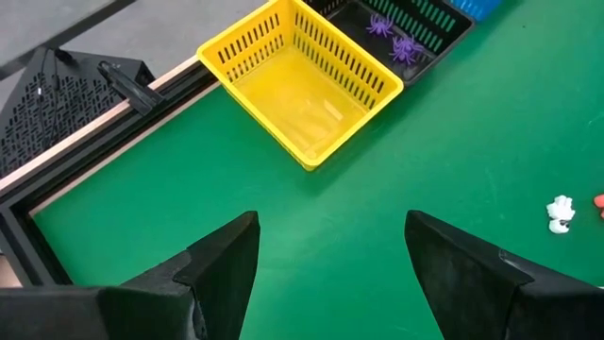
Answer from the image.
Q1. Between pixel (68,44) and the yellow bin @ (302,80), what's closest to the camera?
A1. The yellow bin @ (302,80).

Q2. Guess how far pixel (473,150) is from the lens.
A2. Around 29.9 cm.

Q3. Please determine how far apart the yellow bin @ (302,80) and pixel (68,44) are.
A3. Around 138.8 cm.

